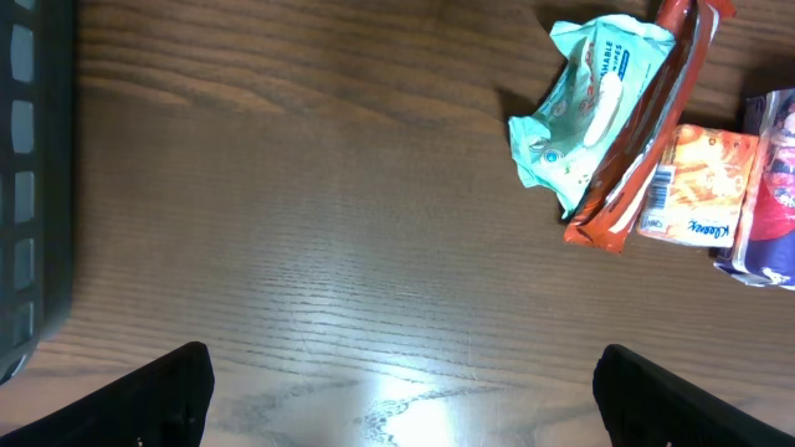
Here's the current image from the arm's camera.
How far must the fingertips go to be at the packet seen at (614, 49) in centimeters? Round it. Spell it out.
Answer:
twenty-two centimetres
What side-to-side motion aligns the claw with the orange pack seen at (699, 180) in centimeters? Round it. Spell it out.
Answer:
right: nineteen centimetres
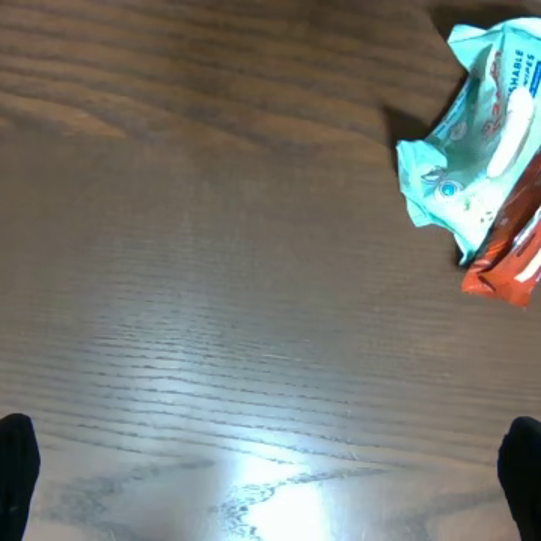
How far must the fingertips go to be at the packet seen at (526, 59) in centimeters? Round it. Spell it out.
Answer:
twenty-two centimetres
